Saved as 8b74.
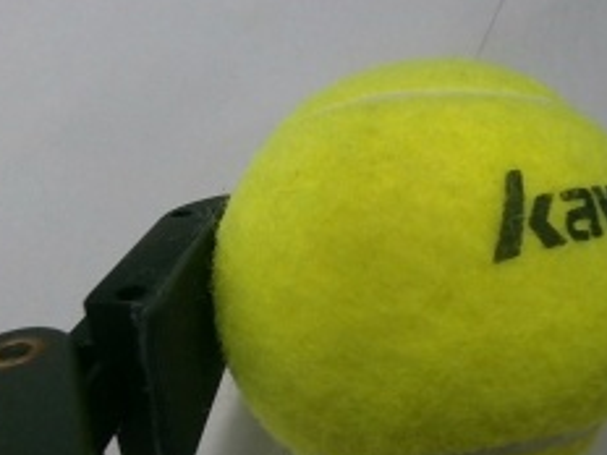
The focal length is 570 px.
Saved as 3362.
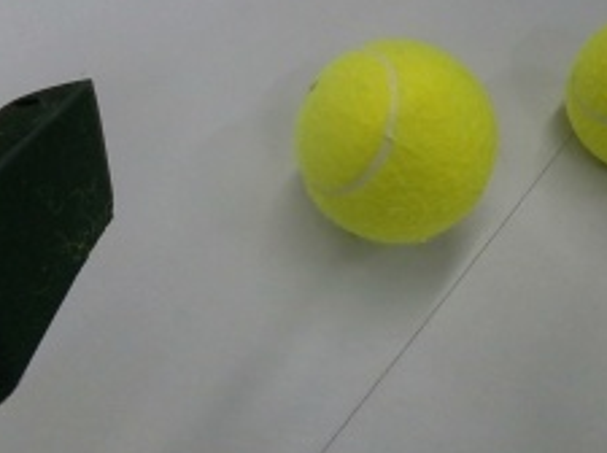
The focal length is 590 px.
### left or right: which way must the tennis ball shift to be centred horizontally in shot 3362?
Left

